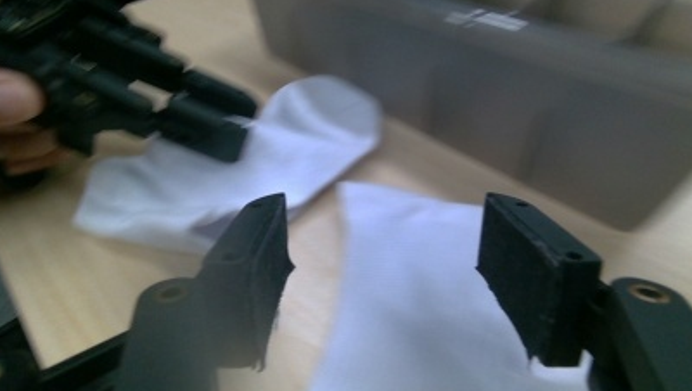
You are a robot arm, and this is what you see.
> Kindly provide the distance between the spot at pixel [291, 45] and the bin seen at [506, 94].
6.5 inches
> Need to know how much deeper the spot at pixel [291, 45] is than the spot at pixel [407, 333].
4.9 inches
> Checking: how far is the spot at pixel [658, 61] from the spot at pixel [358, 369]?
5.7 inches
